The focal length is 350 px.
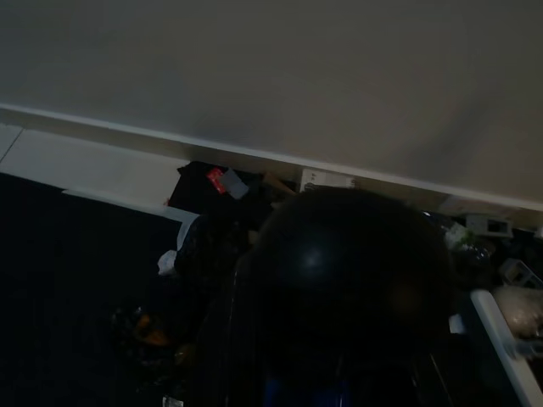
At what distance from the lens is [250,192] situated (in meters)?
0.797

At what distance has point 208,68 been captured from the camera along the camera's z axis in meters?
0.559

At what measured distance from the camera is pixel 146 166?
85.1 centimetres

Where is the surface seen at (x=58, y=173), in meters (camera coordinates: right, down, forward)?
(-0.534, -0.077, 0.852)

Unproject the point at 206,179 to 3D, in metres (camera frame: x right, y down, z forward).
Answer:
(-0.161, -0.059, 0.823)

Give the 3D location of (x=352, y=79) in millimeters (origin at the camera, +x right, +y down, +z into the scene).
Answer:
(115, -183, 503)

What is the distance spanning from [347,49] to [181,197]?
1.664 ft

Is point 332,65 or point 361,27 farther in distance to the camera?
point 332,65

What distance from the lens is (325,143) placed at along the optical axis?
2.171ft

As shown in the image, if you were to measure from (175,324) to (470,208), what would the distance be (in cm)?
62.1

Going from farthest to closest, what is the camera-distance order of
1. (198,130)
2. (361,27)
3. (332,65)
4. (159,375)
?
1. (198,130)
2. (159,375)
3. (332,65)
4. (361,27)

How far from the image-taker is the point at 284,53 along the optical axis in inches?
19.46

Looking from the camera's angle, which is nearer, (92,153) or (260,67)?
(260,67)

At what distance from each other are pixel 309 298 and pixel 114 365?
754 millimetres

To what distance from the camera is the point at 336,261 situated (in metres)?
0.066

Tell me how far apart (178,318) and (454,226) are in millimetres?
566

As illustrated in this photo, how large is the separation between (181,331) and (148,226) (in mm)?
261

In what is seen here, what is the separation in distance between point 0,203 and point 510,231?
1129mm

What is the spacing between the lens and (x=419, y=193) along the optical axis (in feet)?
2.293

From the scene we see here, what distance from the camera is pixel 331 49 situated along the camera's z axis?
18.42 inches

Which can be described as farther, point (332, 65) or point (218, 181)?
point (218, 181)

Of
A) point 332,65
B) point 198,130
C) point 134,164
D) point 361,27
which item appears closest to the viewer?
point 361,27

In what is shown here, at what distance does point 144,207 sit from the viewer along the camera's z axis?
80.8 cm
